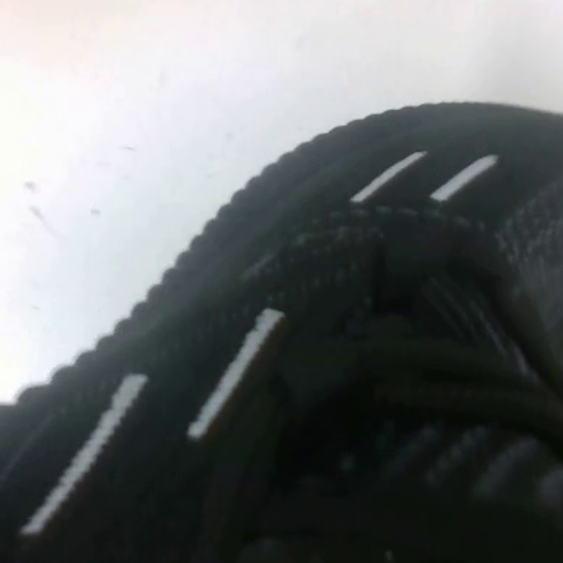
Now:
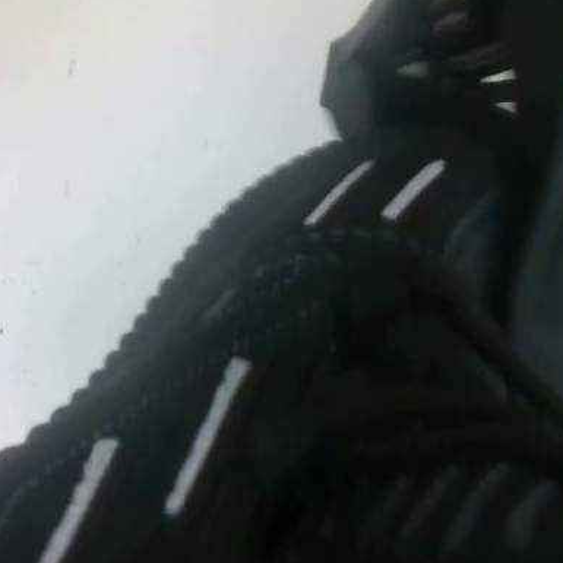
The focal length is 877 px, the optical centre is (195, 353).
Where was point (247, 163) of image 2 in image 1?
[341, 66]
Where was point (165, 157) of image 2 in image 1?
[261, 53]
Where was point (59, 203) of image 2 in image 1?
[156, 91]
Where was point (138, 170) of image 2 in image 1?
[234, 64]
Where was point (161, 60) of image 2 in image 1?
out of view
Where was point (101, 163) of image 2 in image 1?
[199, 53]
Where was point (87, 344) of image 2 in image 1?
[173, 233]
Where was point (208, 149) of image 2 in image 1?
[303, 49]
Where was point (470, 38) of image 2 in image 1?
out of view
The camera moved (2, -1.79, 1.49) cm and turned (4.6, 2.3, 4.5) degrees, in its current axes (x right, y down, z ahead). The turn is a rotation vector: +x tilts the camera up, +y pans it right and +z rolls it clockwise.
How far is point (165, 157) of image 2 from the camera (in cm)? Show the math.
In image 1: (261, 53)
Lens distortion: small
Corrected for the turn = (261, 53) rotated by (-4.6, -2.3, -4.5) degrees = (204, 127)
Shift in x = 204 - 165 = 39 px
Pixels from centre = 204 - 195 = 9 px
Depth = (focal length * move right - pixels from centre * move ahead) / shift = (877 * 2 - 9 * 1.49) / 39 = (1754 - 13.41) / 39 = 1740.59 / 39 = 44.6 cm
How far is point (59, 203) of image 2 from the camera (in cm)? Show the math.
In image 1: (156, 91)
Lens distortion: small
Corrected for the turn = (156, 91) rotated by (-4.6, -2.3, -4.5) degrees = (104, 170)
Shift in x = 104 - 59 = 45 px
Pixels from centre = 104 - 195 = -91 px
Depth = (focal length * move right - pixels from centre * move ahead) / shift = (877 * 2 - (-91) * 1.49) / 45 = (1754 - (-135.59)) / 45 = 1889.59 / 45 = 42.0 cm
